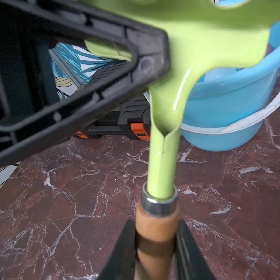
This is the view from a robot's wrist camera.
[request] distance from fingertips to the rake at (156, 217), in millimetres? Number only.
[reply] 30
